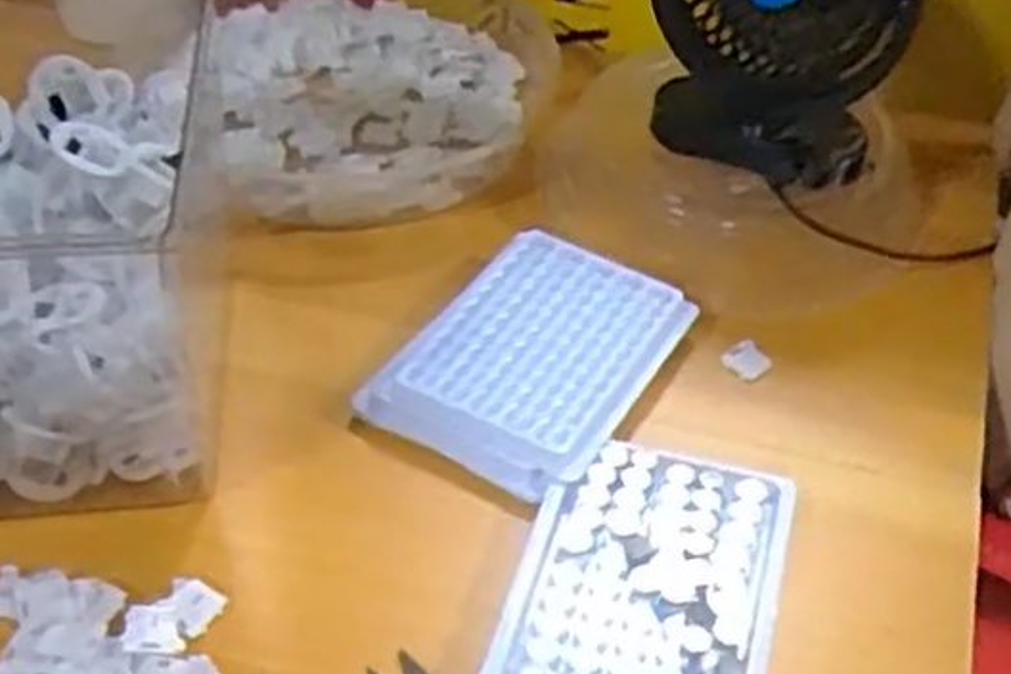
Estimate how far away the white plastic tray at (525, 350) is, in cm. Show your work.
Edge pixels: (601, 255), (449, 461)
Actual size: about 11.2 cm
Size in the image = sqrt((601 - 449)^2 + (461 - 255)^2) = 256 px
Focal length: about 1280 px
Depth = focal length * actual size / size in the image = 1280 * 11.2 / 256 = 56.0 cm
